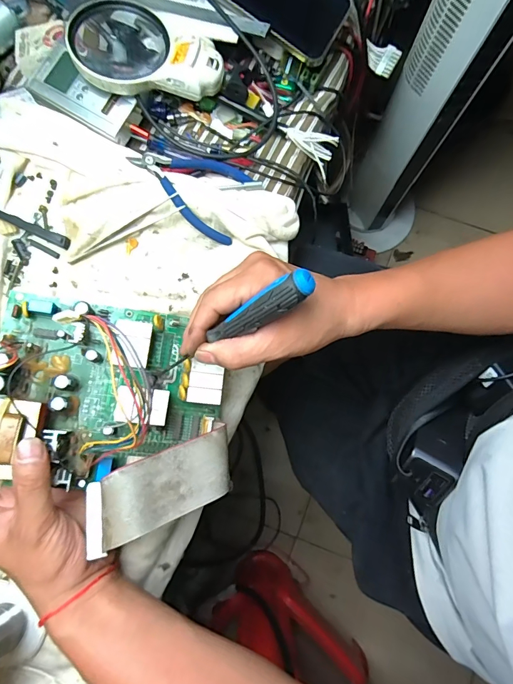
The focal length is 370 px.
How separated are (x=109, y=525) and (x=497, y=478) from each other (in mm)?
290

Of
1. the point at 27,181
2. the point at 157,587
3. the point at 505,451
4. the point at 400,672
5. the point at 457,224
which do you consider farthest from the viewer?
the point at 457,224

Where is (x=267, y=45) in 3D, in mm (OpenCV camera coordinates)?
(12, -316, 400)

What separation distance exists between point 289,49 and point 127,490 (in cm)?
44.0

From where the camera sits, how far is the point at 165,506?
283 mm

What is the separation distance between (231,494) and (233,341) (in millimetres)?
765

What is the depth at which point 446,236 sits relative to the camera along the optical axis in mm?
1081

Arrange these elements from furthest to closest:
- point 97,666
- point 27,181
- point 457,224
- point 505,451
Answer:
point 457,224 > point 27,181 > point 505,451 > point 97,666

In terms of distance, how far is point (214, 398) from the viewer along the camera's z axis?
32.9cm

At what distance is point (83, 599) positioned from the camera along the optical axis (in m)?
0.270

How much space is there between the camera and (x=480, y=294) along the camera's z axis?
1.004 ft

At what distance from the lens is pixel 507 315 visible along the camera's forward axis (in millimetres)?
314

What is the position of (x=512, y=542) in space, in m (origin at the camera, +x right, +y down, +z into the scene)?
(0.172, 0.135, 0.252)

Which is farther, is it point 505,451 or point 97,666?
point 505,451

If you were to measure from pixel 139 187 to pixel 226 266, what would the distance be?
10.9cm

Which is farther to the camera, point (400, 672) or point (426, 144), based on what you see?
point (400, 672)

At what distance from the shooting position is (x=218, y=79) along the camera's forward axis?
0.361 m

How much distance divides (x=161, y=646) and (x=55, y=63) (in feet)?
1.676

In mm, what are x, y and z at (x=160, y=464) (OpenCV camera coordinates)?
(-75, 95, 291)

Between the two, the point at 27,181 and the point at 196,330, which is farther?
the point at 27,181

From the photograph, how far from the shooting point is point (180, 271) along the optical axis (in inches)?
14.38

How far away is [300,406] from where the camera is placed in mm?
514

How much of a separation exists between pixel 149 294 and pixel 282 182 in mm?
184
